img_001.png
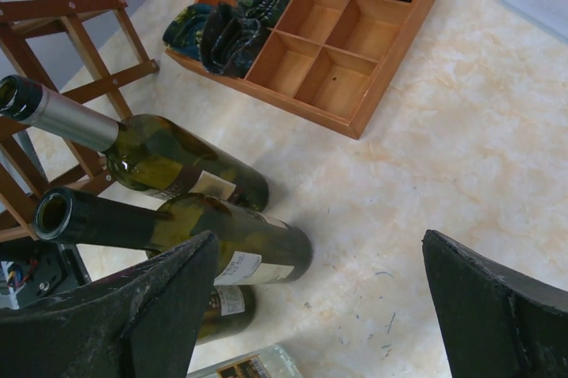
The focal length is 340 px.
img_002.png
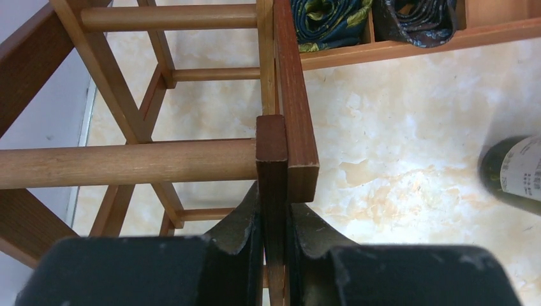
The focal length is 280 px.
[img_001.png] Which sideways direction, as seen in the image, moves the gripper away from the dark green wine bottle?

Right

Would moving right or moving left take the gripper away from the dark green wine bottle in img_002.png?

Left

